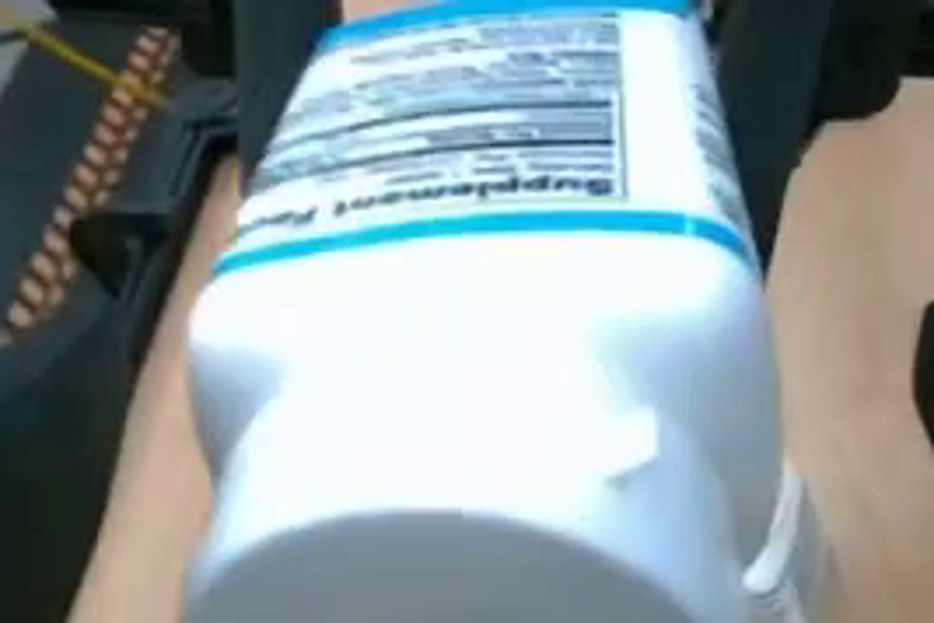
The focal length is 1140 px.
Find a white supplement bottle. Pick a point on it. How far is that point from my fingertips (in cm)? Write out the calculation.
Where the fingertips would meet: pixel (520, 364), depth ≈ 11.0 cm
White supplement bottle: pixel (487, 369), depth ≈ 7.5 cm
Ahead = object depth − fingertip depth = 7.5 − 11.0 = -3.5 cm
Right of the fingertips ≈ -0.5 cm
Down from the fingertips ≈ -0.6 cm
Straight-line distance = √(ahead² + right² + down²) = √((-3.5)² + (-0.5)² + (-0.6)²) = 3.6 cm
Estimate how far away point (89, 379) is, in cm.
9.7
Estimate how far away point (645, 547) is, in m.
0.069
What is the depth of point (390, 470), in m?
0.070
